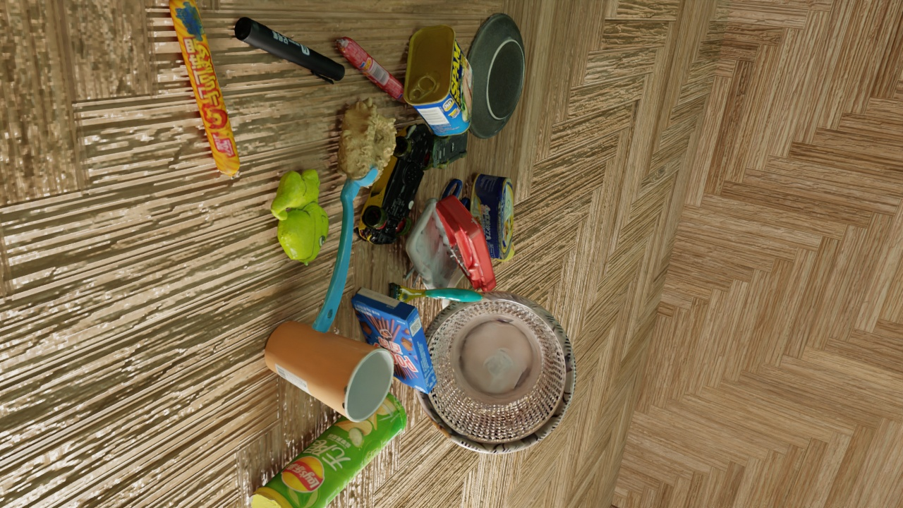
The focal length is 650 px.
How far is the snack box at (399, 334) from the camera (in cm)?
83.3
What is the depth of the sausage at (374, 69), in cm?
70.2
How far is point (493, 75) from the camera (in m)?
0.93
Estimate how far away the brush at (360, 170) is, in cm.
68.4
